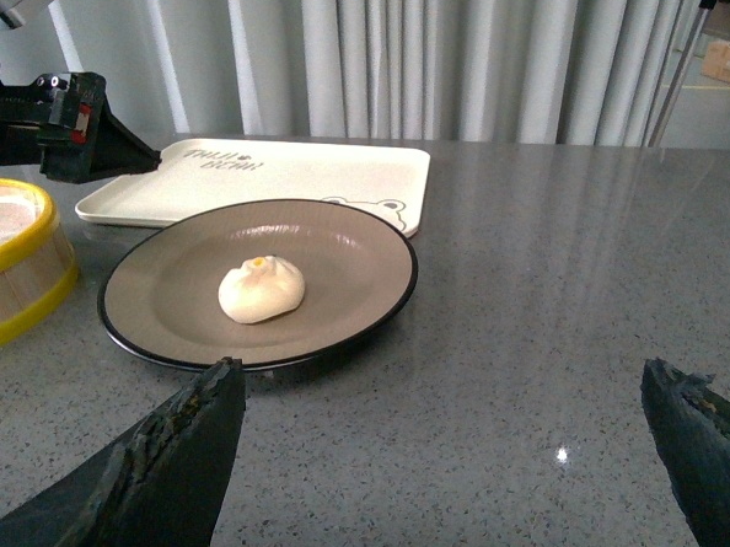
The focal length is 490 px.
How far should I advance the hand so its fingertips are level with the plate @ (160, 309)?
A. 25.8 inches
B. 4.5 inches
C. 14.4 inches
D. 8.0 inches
D.
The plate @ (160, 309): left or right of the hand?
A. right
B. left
B.
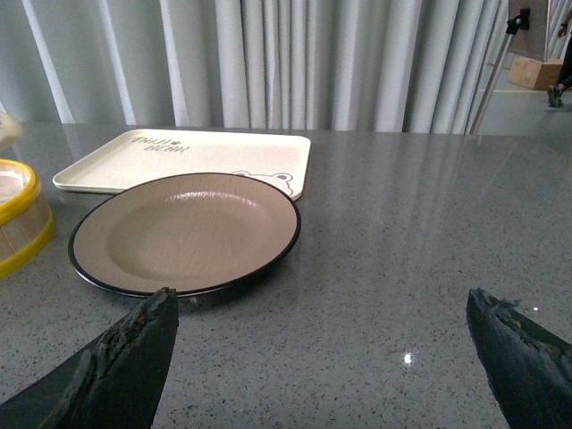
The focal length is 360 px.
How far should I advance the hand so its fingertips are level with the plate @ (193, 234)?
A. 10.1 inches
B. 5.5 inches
A.
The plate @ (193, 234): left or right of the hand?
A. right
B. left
B.
